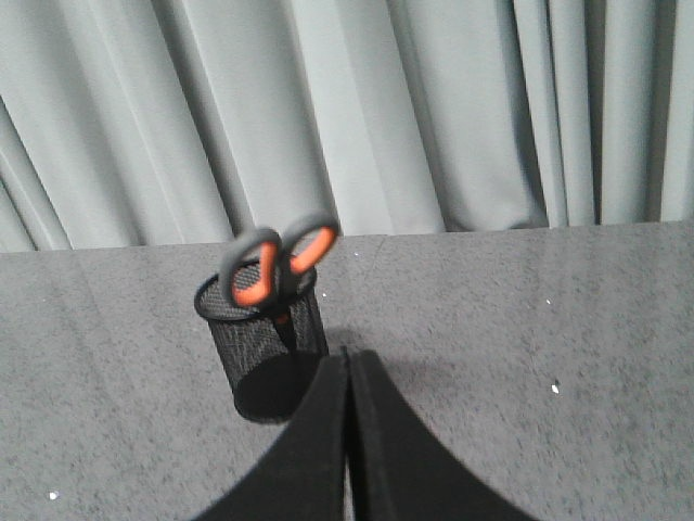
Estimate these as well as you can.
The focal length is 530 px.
Find the depth of point x=210, y=229.
722 mm, roughly.
Estimate depth: point x=454, y=180.
Looks like 643 mm.
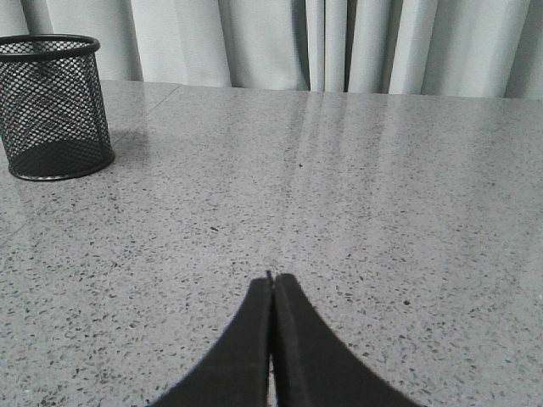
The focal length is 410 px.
Find the depth of point x=226, y=344.
79 mm, roughly.
Estimate depth: point x=268, y=141.
Looks like 418 mm.
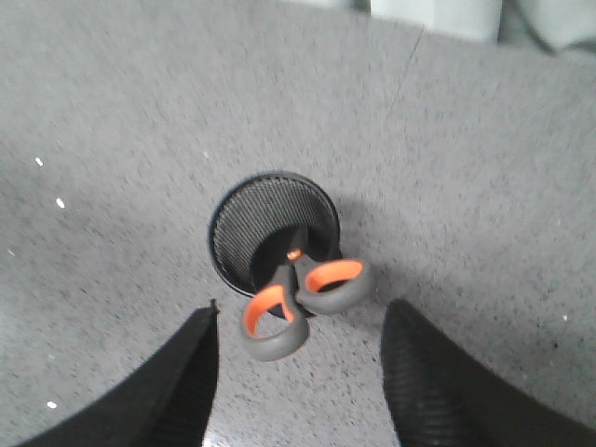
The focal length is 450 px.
Find the depth of point x=145, y=132.
467 mm, roughly.
Estimate depth: point x=89, y=43.
Looks like 526 mm.
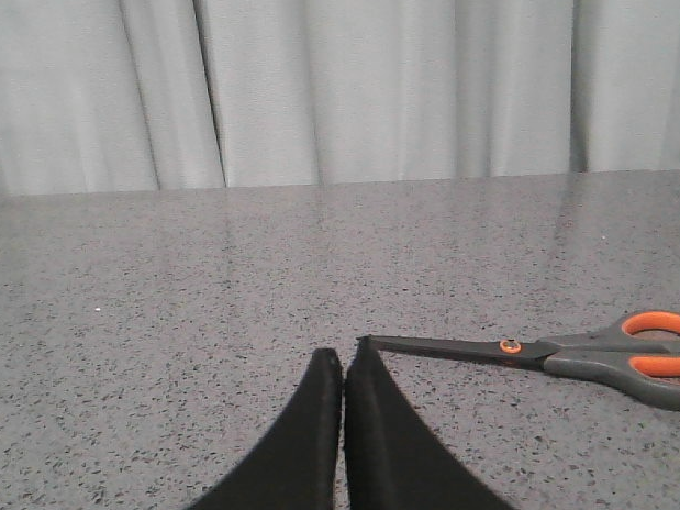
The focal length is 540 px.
Find the depth of point x=401, y=474.
71 mm, roughly.
Estimate depth: point x=121, y=51.
Looks like 526 mm.
